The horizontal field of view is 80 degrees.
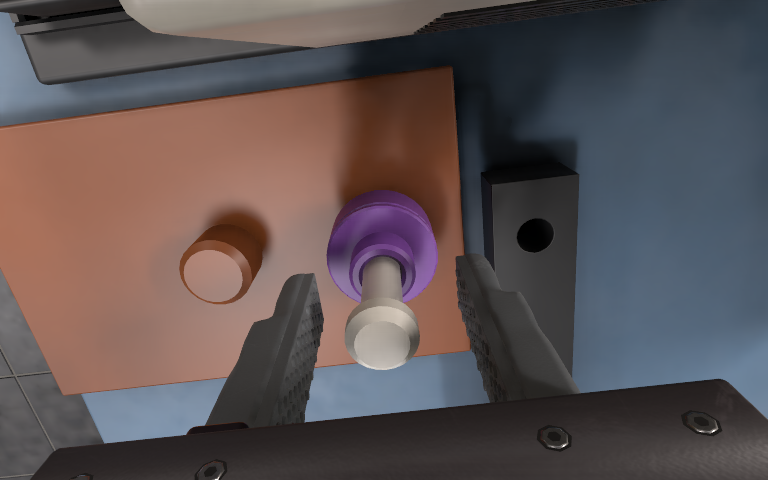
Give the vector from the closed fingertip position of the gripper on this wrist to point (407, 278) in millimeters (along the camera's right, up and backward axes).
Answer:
(7, 3, -8)

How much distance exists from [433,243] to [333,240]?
0.040 metres

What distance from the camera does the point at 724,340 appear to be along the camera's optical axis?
24.3cm

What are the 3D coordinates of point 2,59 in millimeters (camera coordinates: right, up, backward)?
(-157, 74, -188)

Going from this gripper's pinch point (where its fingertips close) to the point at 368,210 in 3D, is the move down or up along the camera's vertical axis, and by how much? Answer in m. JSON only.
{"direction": "up", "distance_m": 0.029}

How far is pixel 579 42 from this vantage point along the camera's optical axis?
0.187 m

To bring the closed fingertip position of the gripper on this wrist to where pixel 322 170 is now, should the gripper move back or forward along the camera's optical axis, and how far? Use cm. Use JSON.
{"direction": "forward", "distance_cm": 3.2}

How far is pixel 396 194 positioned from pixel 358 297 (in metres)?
0.046

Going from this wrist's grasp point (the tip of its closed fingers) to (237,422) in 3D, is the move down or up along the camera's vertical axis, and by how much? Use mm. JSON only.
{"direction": "down", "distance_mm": 19}

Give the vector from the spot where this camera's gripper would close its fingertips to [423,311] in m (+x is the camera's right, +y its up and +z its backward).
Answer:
(0.018, -0.017, -0.058)

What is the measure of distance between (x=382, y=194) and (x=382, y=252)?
33mm

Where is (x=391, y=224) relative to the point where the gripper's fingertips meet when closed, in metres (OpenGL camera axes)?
(0.002, 0.023, -0.015)

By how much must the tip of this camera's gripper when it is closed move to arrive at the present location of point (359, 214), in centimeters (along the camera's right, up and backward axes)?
(-1.1, 2.7, -1.4)

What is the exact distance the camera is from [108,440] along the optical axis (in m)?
0.266

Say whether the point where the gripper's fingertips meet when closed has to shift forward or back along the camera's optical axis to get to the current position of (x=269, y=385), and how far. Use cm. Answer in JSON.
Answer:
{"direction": "back", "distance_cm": 5.7}

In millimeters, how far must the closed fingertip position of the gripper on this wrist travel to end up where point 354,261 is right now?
16

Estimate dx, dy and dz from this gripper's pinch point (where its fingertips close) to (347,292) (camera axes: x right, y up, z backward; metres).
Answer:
(-0.017, -0.004, -0.027)

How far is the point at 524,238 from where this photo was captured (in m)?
0.214

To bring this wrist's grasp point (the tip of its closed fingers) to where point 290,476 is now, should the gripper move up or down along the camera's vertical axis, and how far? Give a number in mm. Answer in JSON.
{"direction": "down", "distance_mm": 16}

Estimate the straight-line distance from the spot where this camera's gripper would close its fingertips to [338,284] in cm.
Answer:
3.2
